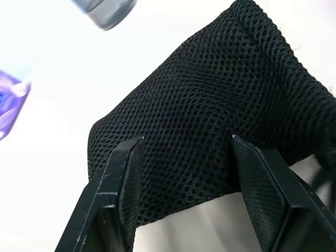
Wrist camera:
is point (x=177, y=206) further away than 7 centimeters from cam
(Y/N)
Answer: Y.
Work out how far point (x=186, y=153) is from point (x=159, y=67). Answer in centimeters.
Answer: 7.4 centimeters.
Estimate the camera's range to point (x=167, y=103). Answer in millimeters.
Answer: 124 millimeters.
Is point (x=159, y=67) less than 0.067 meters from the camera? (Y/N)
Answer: N.
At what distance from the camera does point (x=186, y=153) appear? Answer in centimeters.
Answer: 10.4 centimeters.
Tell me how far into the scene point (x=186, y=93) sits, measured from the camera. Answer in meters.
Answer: 0.117 meters.
